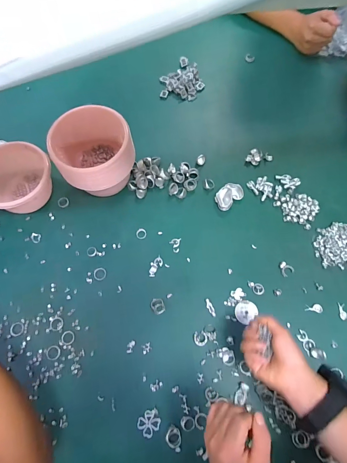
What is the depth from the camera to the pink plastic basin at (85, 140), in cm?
57.9
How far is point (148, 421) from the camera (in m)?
0.47
